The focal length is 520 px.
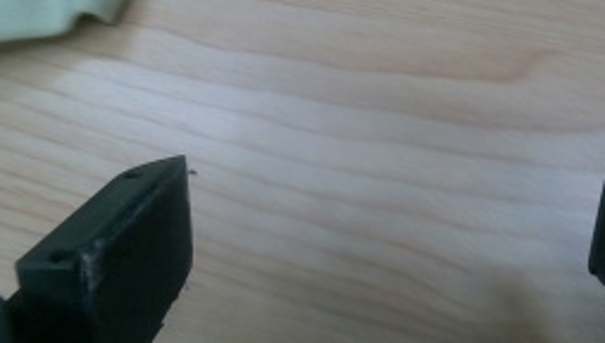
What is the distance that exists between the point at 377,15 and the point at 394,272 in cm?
7.8

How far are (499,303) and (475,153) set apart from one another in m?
0.039

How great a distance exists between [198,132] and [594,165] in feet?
0.346

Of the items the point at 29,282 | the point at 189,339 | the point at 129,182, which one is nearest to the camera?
the point at 29,282

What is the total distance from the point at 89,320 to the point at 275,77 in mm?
97

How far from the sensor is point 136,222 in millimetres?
77

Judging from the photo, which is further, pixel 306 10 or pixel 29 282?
pixel 306 10

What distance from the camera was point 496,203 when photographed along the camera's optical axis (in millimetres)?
127

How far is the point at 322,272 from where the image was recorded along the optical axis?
126mm

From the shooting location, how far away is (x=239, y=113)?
0.146 meters

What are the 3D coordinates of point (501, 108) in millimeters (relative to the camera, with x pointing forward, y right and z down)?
(138, 54, -17)

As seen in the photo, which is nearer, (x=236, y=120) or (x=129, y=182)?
(x=129, y=182)

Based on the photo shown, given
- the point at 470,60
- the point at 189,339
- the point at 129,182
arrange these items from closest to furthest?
the point at 129,182 < the point at 189,339 < the point at 470,60

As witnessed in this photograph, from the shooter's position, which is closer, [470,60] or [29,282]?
[29,282]

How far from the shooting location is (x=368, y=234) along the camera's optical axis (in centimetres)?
12.8

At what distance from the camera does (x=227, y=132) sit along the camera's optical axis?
144mm

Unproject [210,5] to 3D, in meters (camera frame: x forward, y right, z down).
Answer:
(0.163, -0.028, -0.052)

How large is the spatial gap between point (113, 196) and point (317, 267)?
6.0 cm

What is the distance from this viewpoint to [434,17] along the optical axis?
5.97 inches

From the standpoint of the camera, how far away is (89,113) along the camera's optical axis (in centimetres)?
15.2

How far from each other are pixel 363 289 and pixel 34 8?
0.132 m

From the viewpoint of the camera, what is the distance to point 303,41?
15.4 cm

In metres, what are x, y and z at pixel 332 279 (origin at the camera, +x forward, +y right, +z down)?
(0.125, 0.007, 0.026)
